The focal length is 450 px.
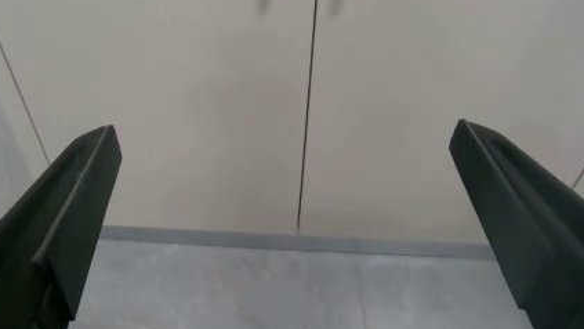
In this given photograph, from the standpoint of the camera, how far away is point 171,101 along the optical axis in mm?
581

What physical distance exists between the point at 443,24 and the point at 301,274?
0.504 metres

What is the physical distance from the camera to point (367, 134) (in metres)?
0.633

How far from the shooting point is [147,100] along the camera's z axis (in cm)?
57.8

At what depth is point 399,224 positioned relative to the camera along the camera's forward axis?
765 mm

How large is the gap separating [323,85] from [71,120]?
1.134 ft

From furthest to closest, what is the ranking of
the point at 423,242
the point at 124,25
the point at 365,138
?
the point at 423,242
the point at 365,138
the point at 124,25

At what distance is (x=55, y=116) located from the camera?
1.923 feet

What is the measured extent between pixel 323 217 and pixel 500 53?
1.159ft

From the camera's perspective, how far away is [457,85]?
22.95 inches

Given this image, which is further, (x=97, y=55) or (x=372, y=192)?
(x=372, y=192)

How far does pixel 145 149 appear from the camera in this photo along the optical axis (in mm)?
635

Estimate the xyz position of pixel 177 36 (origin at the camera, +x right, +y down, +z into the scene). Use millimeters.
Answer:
(-136, -152, 521)

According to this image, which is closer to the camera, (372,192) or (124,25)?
(124,25)

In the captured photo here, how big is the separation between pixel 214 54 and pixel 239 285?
0.444 meters

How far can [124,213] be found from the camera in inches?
28.45

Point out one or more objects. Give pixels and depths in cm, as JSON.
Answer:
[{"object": "cabinet doors", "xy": [435, 43], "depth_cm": 54.3}]

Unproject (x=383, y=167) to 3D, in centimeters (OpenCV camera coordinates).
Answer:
(13.3, 0.4, 67.6)
